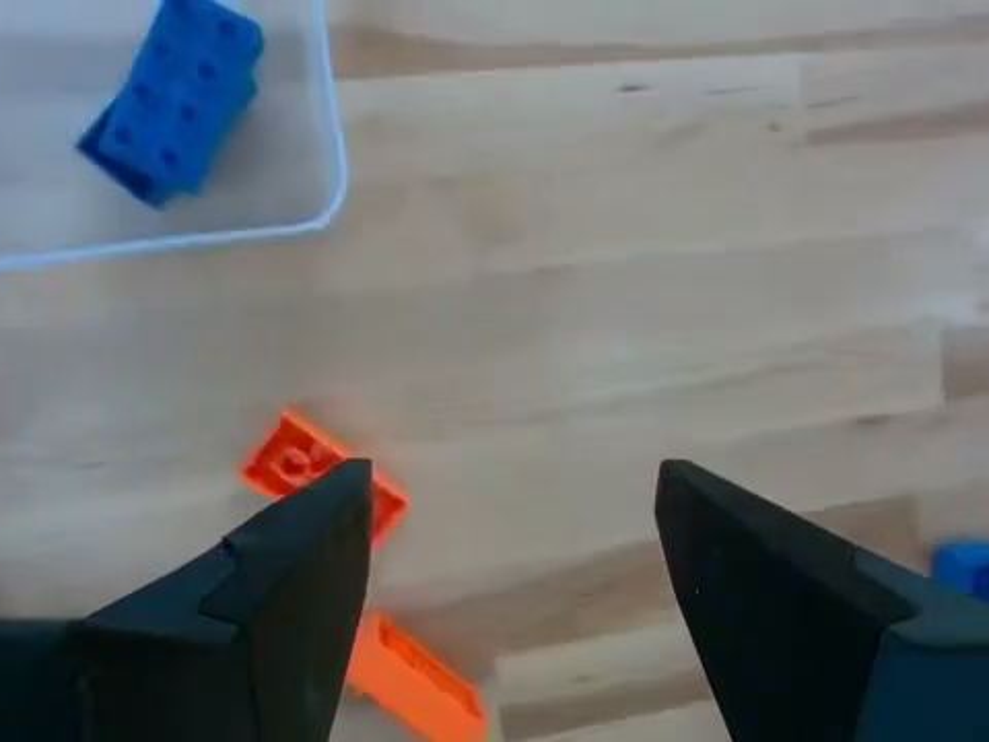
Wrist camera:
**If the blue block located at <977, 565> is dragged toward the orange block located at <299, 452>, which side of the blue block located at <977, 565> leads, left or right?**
Left

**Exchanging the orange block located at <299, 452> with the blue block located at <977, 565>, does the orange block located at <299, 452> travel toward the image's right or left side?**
Right

